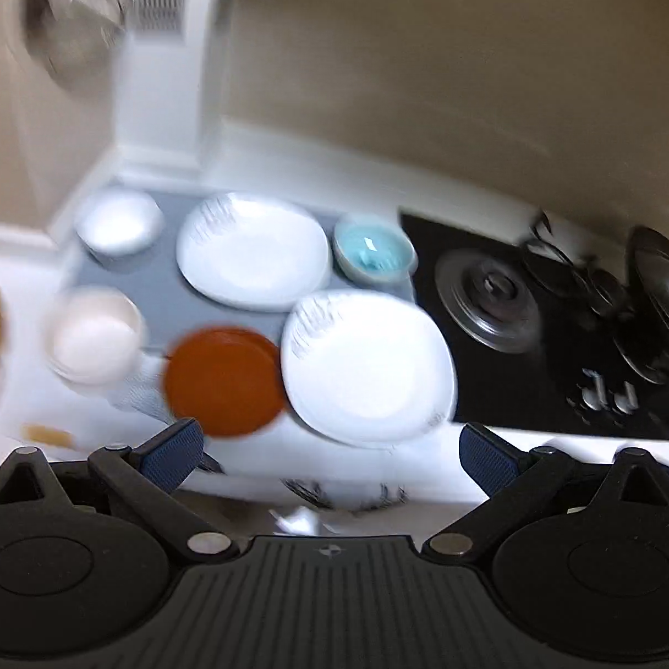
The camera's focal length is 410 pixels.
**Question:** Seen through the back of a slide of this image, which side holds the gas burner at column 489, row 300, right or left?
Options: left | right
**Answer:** left

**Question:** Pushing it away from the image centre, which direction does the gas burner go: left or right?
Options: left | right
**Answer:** right

